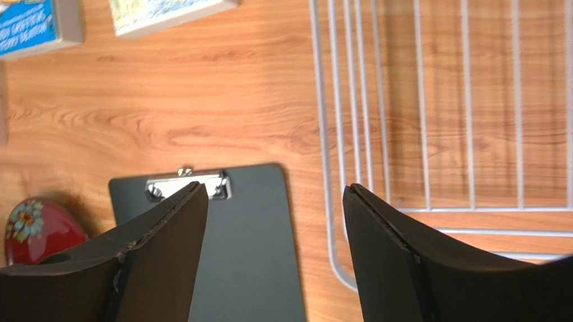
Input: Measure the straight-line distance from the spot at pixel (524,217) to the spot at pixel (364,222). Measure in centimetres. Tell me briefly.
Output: Somewhere around 23.0 centimetres.
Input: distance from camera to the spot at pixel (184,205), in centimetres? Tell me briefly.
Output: Approximately 11.5 centimetres.
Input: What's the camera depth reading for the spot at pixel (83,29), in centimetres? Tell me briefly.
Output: Roughly 38.2 centimetres from the viewpoint.
